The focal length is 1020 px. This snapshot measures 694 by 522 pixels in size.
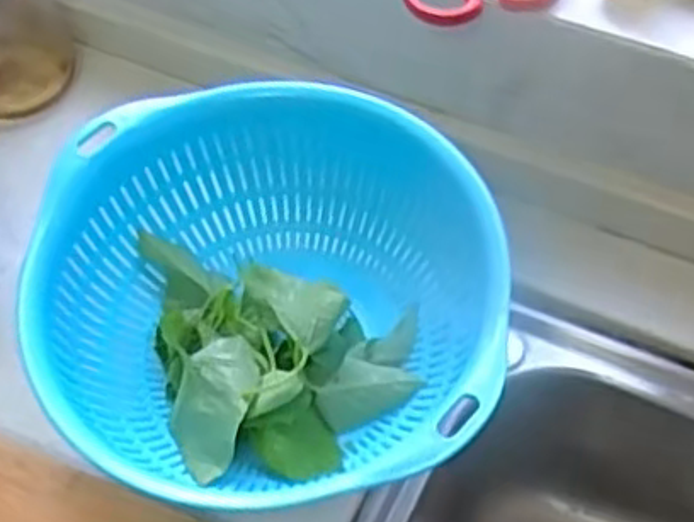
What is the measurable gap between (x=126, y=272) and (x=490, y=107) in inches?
9.44

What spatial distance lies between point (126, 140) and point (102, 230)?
53mm

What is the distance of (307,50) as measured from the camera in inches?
26.41

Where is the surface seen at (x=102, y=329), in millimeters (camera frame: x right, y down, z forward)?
(-139, 39, 584)

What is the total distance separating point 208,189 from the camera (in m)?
0.622

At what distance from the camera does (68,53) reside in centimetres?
74.0

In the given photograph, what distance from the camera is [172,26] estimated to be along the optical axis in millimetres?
710

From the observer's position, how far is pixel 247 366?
1.814ft

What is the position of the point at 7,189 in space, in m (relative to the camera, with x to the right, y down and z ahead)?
(-0.240, -0.050, 0.729)

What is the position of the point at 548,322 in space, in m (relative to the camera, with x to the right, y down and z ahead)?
(0.125, 0.038, 0.624)

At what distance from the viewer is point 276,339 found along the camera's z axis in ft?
1.916

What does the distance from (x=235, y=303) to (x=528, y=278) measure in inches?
7.19

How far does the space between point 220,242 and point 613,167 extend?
0.804 feet

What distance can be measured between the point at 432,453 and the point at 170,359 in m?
0.185

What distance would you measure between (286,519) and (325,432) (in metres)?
0.052

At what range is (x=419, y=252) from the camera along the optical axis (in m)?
0.597

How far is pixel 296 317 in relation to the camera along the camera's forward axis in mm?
559

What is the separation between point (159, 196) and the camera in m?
0.610
